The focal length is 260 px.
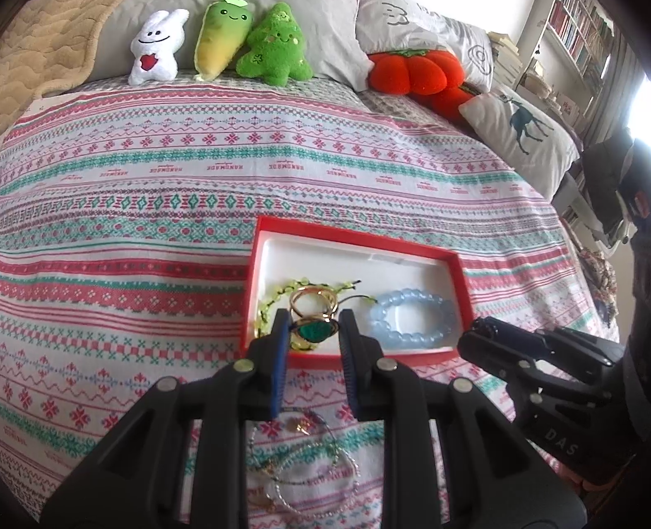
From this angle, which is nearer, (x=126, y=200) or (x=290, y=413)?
(x=290, y=413)

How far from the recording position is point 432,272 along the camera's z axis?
0.705ft

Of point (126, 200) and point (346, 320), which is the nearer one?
point (346, 320)

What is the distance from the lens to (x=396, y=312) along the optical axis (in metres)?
0.189

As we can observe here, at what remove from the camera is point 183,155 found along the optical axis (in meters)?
0.248

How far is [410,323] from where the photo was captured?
7.47 inches

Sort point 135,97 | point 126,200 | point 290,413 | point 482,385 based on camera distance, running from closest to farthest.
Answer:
point 290,413 → point 126,200 → point 482,385 → point 135,97

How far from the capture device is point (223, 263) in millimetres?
202

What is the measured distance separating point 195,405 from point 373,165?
0.346 m

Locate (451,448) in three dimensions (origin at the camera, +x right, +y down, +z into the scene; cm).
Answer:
(3.7, 5.3, 5.2)

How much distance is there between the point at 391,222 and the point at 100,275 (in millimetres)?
307

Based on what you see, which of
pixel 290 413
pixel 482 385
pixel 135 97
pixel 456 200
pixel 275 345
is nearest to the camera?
pixel 275 345

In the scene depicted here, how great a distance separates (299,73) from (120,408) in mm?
616

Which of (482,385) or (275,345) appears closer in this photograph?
(275,345)

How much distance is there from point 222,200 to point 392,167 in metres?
0.247

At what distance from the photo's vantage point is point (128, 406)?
11.3 cm

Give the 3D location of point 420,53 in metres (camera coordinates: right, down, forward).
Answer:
(0.307, -0.650, 0.546)

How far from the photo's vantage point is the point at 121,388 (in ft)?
0.384

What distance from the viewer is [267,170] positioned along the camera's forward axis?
272mm

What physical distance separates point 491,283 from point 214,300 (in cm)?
32.9

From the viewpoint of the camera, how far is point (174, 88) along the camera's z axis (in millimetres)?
265

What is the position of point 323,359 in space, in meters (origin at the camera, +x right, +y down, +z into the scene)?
(-0.001, 0.055, 0.139)

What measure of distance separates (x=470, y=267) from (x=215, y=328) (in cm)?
29.5
